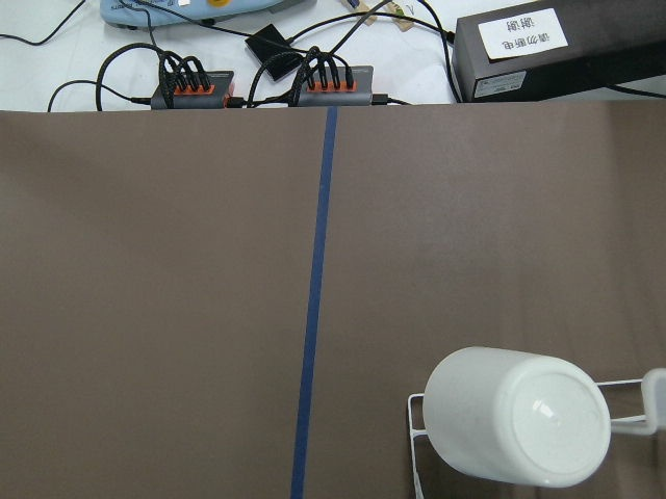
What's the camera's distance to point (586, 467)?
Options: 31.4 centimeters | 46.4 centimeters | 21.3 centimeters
21.3 centimeters
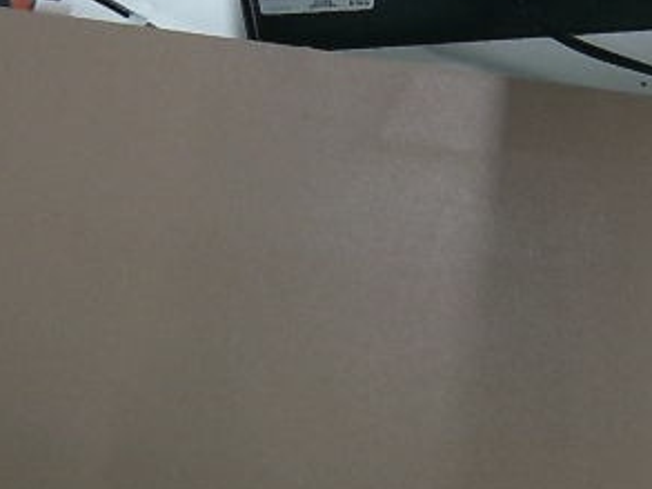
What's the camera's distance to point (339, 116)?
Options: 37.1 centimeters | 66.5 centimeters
37.1 centimeters
